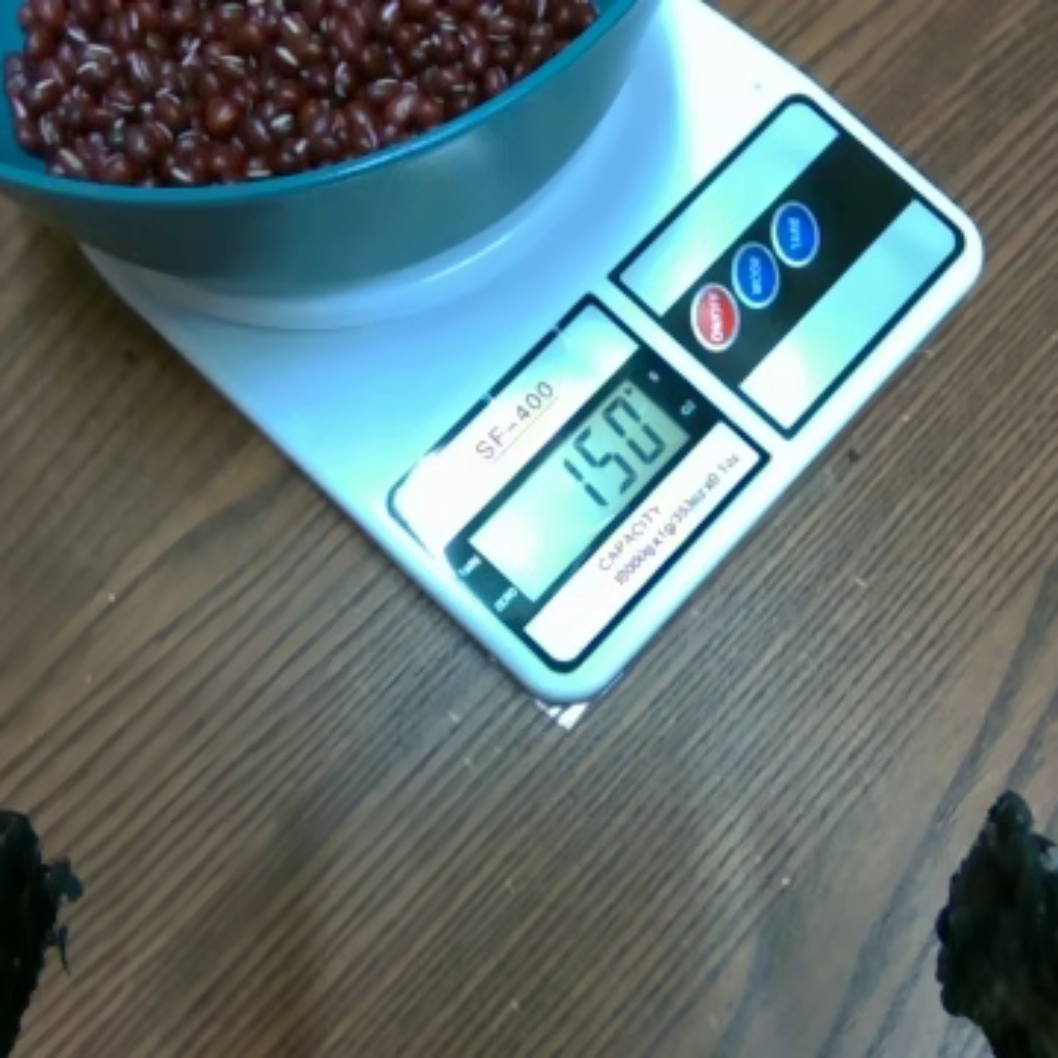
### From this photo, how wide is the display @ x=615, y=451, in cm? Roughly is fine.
about 2 centimeters

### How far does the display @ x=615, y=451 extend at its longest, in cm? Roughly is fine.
about 5 centimeters

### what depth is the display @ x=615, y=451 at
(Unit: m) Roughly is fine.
about 0.21 meters

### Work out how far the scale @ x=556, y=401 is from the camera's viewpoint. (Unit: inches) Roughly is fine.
about 8 inches

